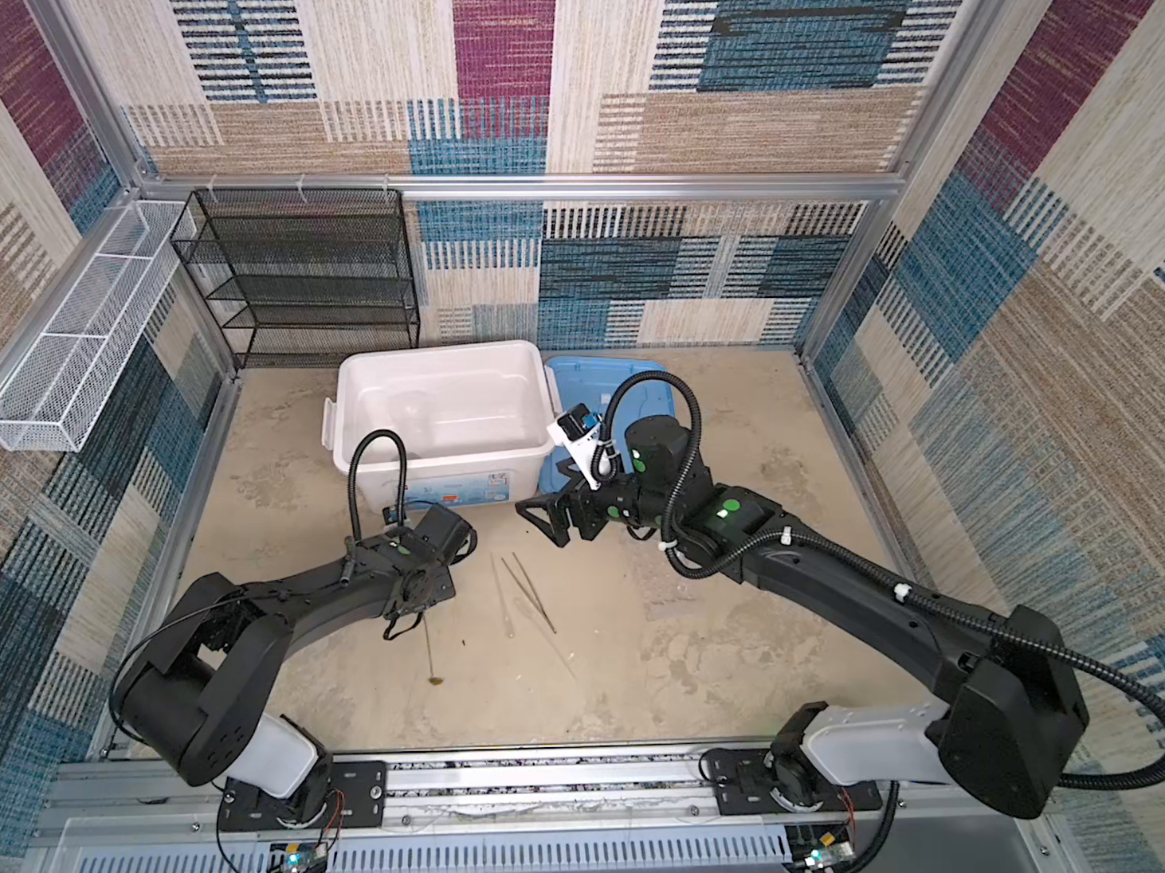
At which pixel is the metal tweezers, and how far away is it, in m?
(538, 604), 0.901 m
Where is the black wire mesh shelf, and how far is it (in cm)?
(280, 270), 110.9 cm
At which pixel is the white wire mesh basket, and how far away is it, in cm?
(56, 402), 71.1 cm
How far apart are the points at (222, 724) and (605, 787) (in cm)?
52.9
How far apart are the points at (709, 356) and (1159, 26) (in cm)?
72.8
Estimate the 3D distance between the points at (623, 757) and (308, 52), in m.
1.03
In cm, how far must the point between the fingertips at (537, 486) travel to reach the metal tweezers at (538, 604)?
22.7
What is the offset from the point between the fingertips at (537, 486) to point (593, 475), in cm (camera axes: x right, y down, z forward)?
5.6, -2.4, -9.8
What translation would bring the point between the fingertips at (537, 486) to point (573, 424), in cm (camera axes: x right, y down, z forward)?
3.3, -8.2, -10.6
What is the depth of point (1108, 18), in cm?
65.5
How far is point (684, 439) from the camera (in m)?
0.59
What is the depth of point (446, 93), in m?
0.88
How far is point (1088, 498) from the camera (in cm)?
68.3
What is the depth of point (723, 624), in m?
0.88
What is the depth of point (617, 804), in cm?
73.6
